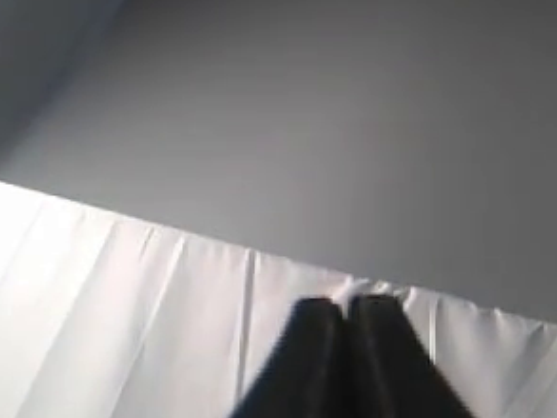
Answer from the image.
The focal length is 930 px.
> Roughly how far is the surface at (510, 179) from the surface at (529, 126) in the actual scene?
Roughly 0.1 metres.
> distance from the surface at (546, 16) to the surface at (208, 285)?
Roughly 0.7 metres.
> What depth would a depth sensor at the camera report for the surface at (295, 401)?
Roughly 0.1 metres.
